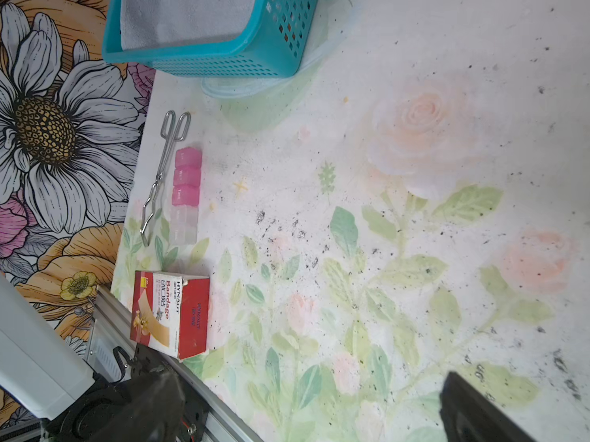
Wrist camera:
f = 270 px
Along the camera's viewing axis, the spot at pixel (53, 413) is 11.3 inches out.
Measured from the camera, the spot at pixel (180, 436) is 15.1 inches away.
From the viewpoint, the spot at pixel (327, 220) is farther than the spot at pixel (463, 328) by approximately 3.5 inches.
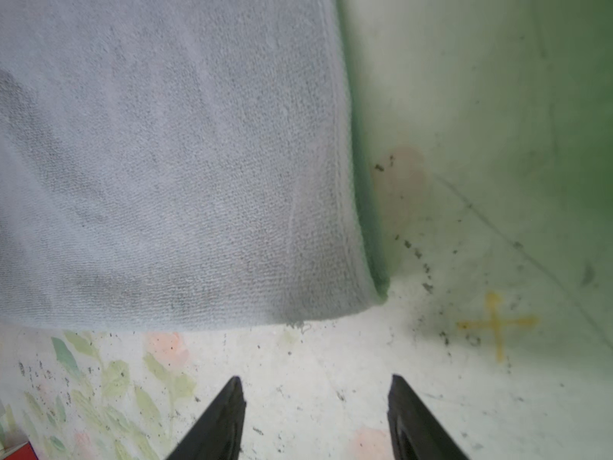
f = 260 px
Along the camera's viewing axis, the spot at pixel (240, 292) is 5.5 inches out.
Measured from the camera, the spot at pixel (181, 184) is 5.6 inches away.
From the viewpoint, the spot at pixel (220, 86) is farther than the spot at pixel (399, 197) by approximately 0.9 inches.
